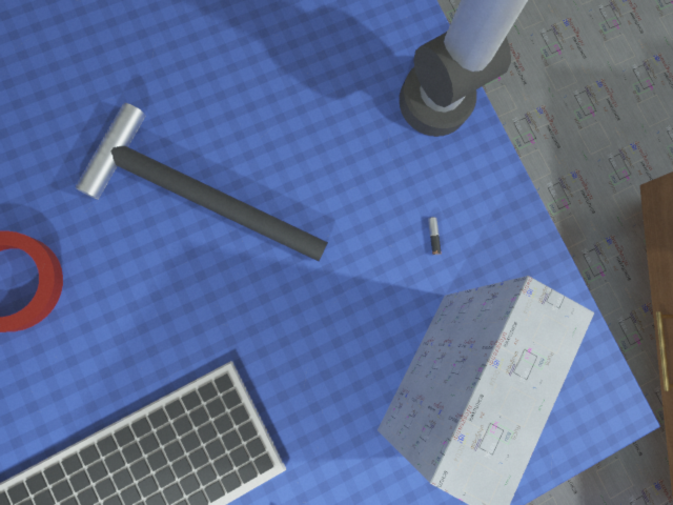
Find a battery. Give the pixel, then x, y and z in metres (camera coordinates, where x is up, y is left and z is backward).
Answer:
(434,236), at (0.019, -0.116, -0.638)

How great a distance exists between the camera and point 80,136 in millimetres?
624

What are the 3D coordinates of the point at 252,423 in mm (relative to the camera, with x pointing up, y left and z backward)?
(-184, 90, -583)

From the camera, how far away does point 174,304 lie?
607 mm

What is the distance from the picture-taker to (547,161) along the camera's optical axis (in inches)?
56.97

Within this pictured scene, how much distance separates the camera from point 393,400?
60.8cm

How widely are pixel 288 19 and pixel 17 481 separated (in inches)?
23.49

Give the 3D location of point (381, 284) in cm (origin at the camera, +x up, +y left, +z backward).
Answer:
(-3.7, -5.2, -63.4)

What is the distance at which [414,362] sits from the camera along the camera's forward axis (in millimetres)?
608

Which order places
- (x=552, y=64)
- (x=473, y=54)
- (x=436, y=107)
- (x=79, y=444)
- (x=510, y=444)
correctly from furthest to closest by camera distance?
(x=552, y=64) > (x=436, y=107) > (x=79, y=444) > (x=473, y=54) > (x=510, y=444)

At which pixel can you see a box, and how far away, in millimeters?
(485,386), 407 millimeters

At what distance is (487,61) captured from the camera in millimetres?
531

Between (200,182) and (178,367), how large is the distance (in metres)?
0.21

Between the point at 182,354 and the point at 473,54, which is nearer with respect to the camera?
the point at 473,54

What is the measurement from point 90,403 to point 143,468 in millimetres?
91

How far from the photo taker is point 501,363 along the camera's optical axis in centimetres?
41.1

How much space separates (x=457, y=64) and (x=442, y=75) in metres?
0.02

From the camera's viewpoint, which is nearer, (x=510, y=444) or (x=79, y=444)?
(x=510, y=444)

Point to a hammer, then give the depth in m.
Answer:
(183, 185), 0.602 m

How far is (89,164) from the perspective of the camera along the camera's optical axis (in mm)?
596
